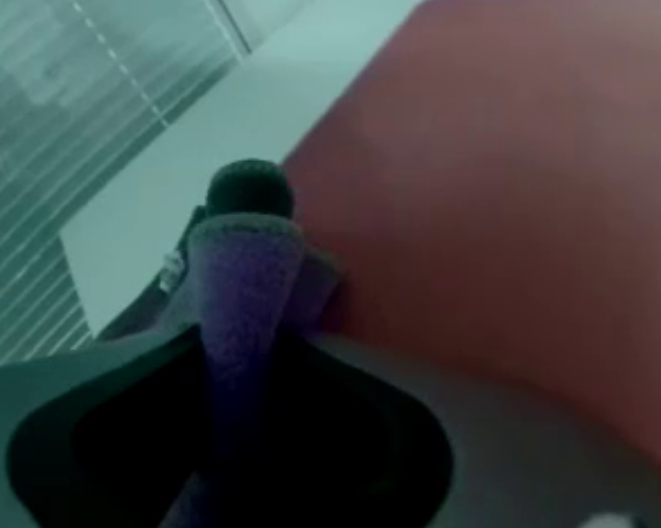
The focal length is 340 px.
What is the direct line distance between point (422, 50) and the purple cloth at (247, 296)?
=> 215 mm
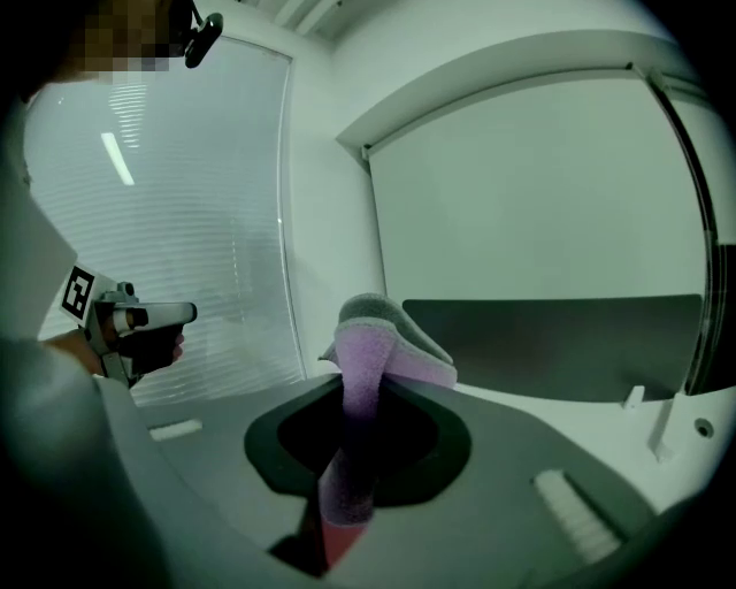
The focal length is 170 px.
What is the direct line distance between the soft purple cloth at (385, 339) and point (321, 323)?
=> 517 mm
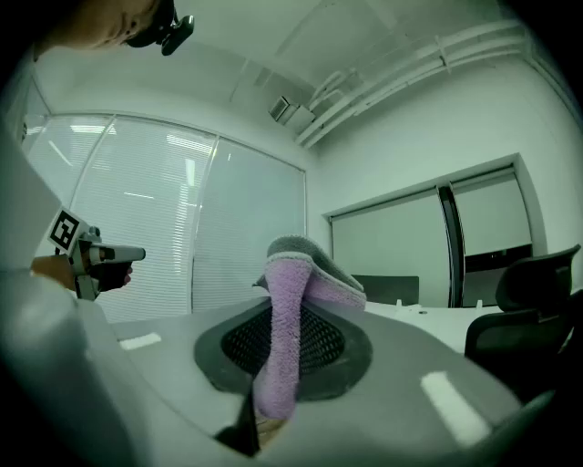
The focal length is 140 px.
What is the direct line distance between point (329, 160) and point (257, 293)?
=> 2031 mm
